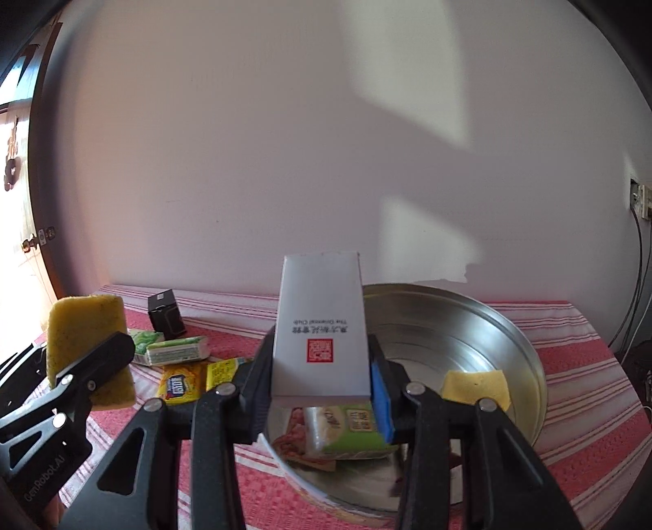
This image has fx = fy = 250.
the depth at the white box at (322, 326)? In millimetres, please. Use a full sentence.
From where the picture was taken, the white box at (322, 326) is about 106 millimeters away.

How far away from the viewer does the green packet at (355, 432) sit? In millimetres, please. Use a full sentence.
The green packet at (355, 432) appears at a camera distance of 152 millimeters.

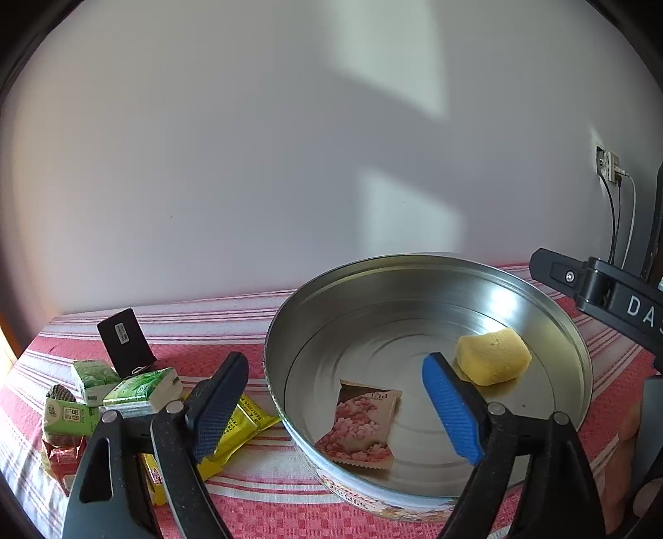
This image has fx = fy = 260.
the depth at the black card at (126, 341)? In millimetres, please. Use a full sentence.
From where the picture was taken, the black card at (126, 341) is about 194 millimeters away.

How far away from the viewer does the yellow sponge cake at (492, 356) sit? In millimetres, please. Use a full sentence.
The yellow sponge cake at (492, 356) appears at a camera distance of 193 millimeters.

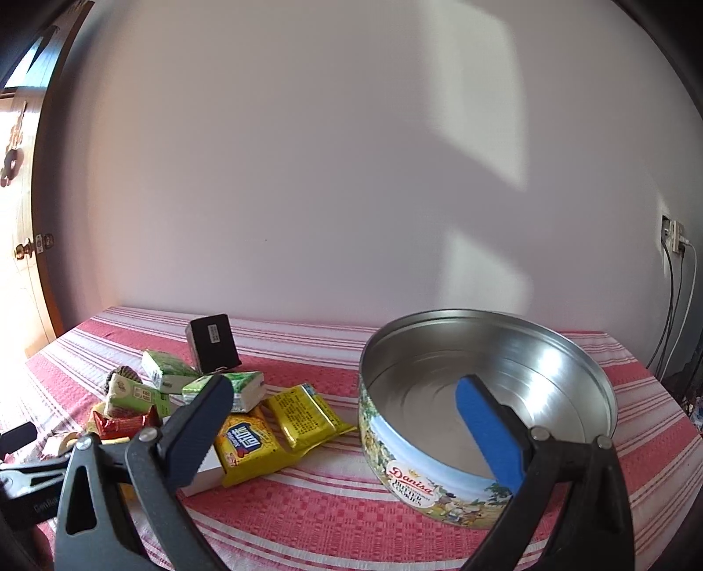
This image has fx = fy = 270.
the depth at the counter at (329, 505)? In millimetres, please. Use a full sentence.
From where the picture was taken, the counter at (329, 505) is about 155 millimeters away.

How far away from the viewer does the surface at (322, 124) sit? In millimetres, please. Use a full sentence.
The surface at (322, 124) appears at a camera distance of 338 millimeters.

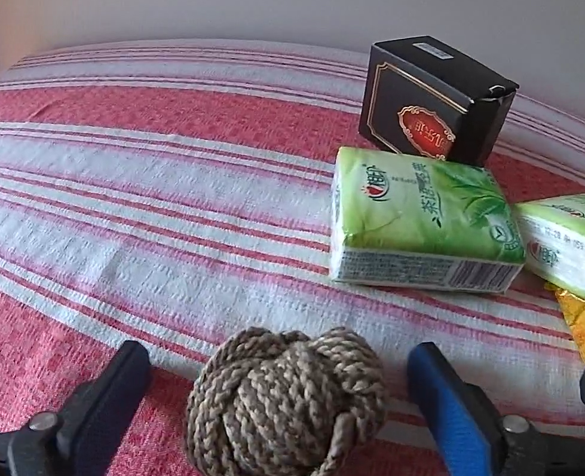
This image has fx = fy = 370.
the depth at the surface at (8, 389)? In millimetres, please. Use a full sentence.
From where the picture was taken, the surface at (8, 389) is about 101 millimeters away.

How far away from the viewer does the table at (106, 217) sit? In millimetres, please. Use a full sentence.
The table at (106, 217) appears at a camera distance of 157 millimeters.

